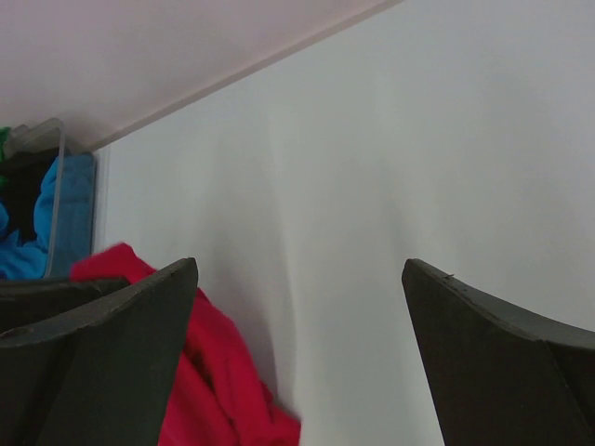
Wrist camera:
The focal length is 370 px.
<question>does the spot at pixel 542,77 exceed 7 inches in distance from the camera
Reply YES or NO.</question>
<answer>YES</answer>
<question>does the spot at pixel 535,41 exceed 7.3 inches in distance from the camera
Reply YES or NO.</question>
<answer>YES</answer>
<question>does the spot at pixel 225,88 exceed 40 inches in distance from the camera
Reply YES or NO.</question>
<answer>NO</answer>
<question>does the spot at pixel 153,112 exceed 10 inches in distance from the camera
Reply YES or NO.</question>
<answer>YES</answer>
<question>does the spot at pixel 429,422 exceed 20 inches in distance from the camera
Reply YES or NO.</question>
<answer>NO</answer>
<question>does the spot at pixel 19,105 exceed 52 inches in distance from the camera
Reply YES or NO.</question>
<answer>NO</answer>
